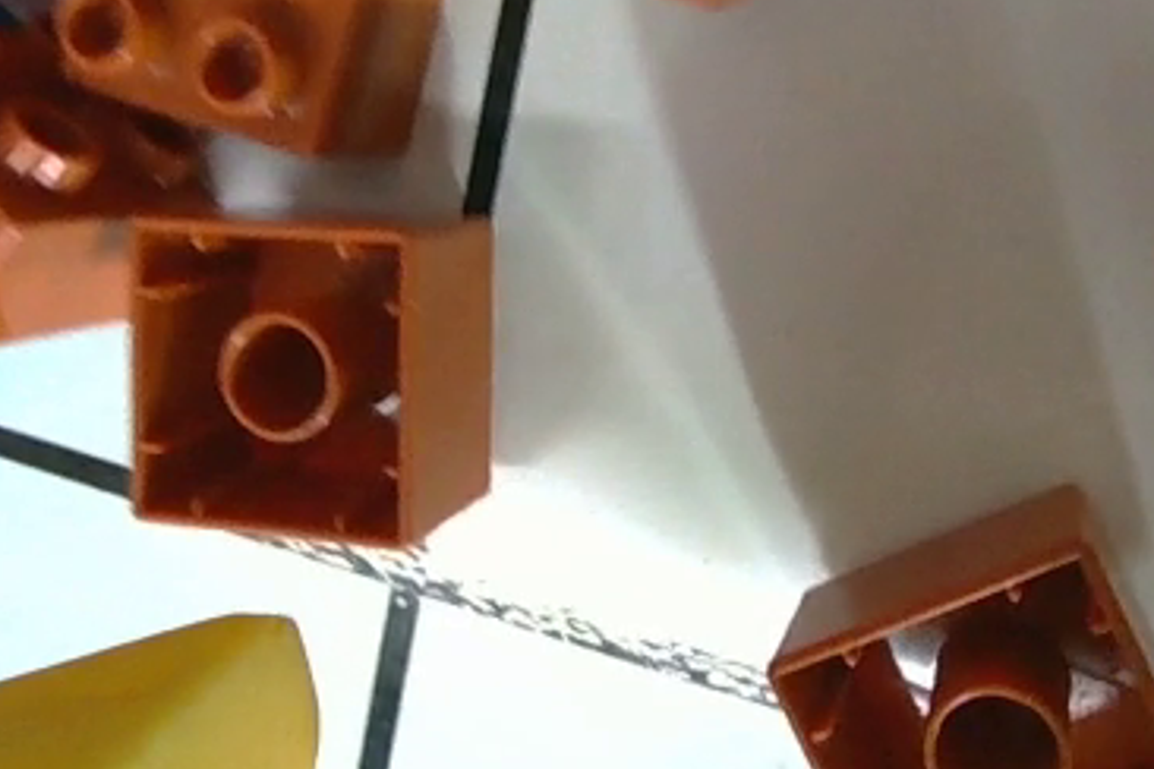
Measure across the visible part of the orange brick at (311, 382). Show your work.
Physical span ≈ 3.6 cm
Opposite edges: (137, 382), (490, 382)
Apparent span = 490 - 137 = 353 px
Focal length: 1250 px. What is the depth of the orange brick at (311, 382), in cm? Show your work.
Depth = focal length × physical span / apparent span = 1250 × 3.6 / 353 = 12.7 cm
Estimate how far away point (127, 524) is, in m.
0.155
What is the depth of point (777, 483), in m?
0.136
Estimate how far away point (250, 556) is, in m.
0.151
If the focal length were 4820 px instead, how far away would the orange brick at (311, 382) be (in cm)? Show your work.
Depth = focal length × physical span / apparent span = 4820 × 3.6 / 353 = 49.2 cm
